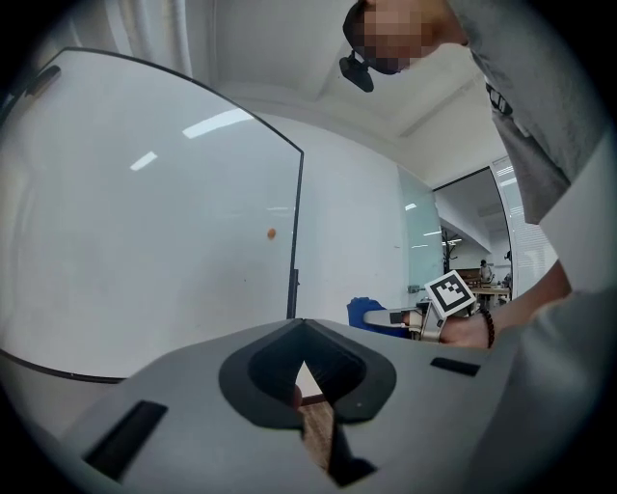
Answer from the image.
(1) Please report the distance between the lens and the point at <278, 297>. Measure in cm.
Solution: Around 52.8 cm
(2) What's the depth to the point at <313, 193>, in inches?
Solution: Around 41.9 in
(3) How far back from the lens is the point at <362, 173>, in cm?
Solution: Around 126.0 cm
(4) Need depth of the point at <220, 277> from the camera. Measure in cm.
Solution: Around 37.1 cm
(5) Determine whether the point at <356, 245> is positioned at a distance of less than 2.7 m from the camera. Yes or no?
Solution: Yes
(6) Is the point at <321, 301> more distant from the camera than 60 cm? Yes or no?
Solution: Yes
